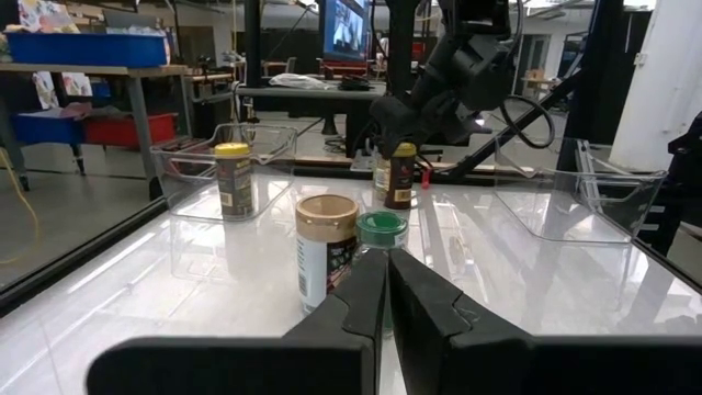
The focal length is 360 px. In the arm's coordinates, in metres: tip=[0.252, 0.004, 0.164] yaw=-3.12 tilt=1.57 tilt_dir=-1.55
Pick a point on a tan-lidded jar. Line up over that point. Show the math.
Tan-lidded jar: pixel (327, 212)
Spot straight below the gripper: below the picture
Error right in the picture ≈ -0.033 m
Error up in the picture ≈ 0.202 m
Picture right, in the arm's axes = (cos(yaw), sin(yaw)) = (cos(-3.12), sin(-3.12)) = (-1.000, -0.022)
Picture up, in the arm's axes = (-sin(yaw), cos(yaw)) = (0.022, -1.000)
Move = error right × picture right + error up × picture up = -0.033 × (-1.000, -0.022) + 0.202 × (0.022, -1.000) = (0.037, -0.201) m
Goal = tip + move = (0.252, 0.004) + (0.037, -0.201) = (0.289, -0.197) m
Length of the move = √(0.037² + (-0.201)²) = 0.204 m
Already lined up (within 0.02 m)? 0.204 ≥ 0.02, so no
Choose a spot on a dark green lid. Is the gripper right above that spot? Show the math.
Dark green lid: pixel (381, 226)
Spot straight below the gripper: below the picture
Error right in the picture ≈ 0.014 m
Error up in the picture ≈ 0.169 m
Picture right, in the arm's axes = (cos(yaw), sin(yaw)) = (cos(-3.12), sin(-3.12)) = (-1.000, -0.022)
Picture up, in the arm's axes = (-sin(yaw), cos(yaw)) = (0.022, -1.000)
Move = error right × picture right + error up × picture up = 0.014 × (-1.000, -0.022) + 0.169 × (0.022, -1.000) = (-0.010, -0.169) m
Goal = tip + move = (0.252, 0.004) + (-0.010, -0.169) = (0.242, -0.165) m
Length of the move = √((-0.010)² + (-0.169)²) = 0.169 m
Lined up (within 0.02 m)? 0.169 ≥ 0.02, so no
